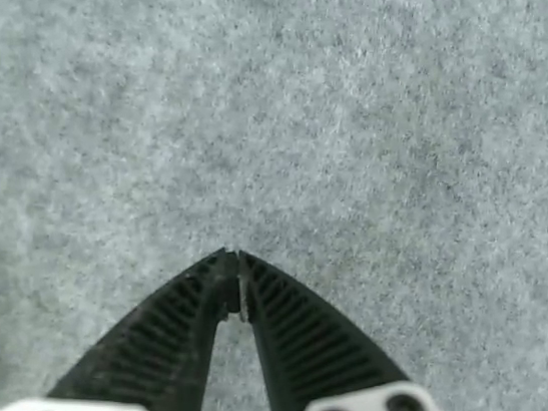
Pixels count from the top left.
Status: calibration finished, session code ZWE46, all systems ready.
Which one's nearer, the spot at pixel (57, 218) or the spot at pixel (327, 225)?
the spot at pixel (57, 218)
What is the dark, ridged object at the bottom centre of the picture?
It is the pair of black gripper fingers.
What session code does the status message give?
ZWE46
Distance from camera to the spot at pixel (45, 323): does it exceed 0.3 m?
no
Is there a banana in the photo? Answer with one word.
No
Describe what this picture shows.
A black ridged gripper with its two fingertips together points at a plain, speckled grey surface that looks like felt.
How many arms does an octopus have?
Eight arms
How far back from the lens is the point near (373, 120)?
0.172 m
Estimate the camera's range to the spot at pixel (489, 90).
0.189 m
